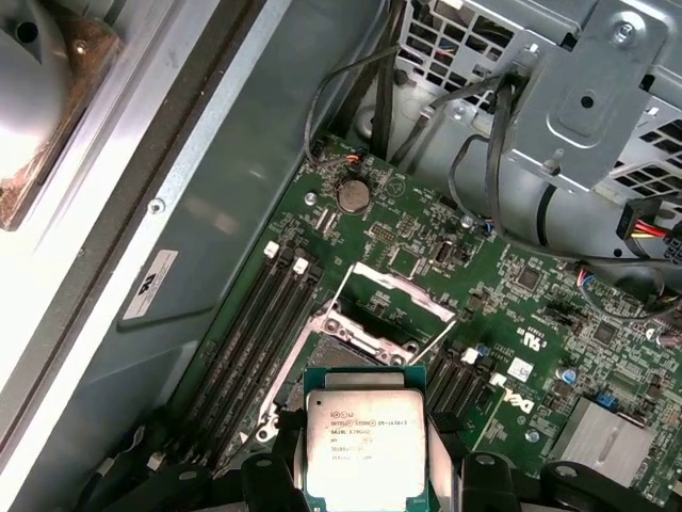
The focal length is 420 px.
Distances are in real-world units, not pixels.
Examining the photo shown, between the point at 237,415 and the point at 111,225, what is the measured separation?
18.0 centimetres

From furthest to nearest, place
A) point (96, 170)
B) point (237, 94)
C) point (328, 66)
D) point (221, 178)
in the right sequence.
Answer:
point (96, 170) → point (328, 66) → point (221, 178) → point (237, 94)

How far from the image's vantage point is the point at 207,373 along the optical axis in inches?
10.54

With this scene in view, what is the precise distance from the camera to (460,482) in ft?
0.32

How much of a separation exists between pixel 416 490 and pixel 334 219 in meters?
0.17

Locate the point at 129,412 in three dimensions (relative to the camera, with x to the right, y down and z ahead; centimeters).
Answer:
(-11.6, 8.3, 23.0)

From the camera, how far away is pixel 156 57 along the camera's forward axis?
11.57 inches

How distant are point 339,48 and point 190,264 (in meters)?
0.14

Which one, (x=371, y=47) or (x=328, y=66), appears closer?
(x=328, y=66)

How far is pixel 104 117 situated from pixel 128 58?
45 mm

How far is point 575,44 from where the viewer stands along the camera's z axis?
192 millimetres

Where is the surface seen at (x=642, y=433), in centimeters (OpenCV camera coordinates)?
(18.3, 10.5, 25.4)

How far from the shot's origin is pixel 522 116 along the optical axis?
18.8 cm

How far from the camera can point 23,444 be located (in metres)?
0.12

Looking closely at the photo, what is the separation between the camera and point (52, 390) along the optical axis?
12.2 centimetres

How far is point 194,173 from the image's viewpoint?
12.5 cm

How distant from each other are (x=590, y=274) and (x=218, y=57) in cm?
23.1

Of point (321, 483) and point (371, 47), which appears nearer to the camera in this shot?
point (321, 483)

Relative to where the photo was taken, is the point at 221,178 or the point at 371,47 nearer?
the point at 221,178

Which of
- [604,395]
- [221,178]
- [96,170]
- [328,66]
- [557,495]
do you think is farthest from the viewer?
[96,170]

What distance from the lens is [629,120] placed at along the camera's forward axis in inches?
7.34

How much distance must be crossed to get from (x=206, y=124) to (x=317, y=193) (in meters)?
0.15

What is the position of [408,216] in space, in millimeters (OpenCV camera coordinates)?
(43, -29, 271)
